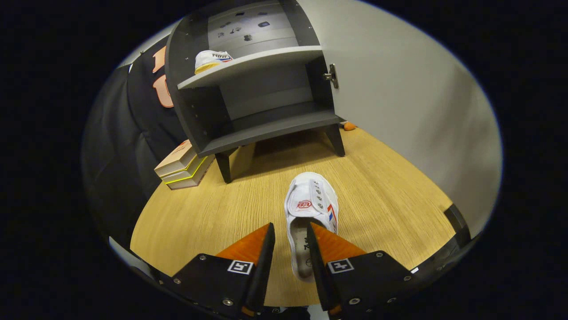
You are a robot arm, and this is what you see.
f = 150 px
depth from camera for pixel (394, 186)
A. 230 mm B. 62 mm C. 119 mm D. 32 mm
A
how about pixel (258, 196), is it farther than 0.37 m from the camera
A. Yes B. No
B
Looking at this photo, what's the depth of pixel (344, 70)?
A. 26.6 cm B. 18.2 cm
B
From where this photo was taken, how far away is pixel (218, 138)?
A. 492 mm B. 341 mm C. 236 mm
B
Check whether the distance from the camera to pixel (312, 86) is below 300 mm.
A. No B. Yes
A
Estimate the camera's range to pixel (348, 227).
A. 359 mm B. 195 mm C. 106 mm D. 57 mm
B
